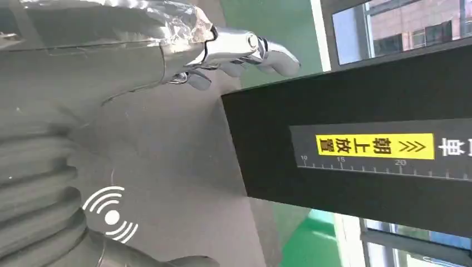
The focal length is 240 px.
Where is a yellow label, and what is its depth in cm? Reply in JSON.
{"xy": [398, 146], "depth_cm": 17.7}
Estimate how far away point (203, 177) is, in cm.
26.5
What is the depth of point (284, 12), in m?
0.465
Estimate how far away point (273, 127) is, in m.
0.250
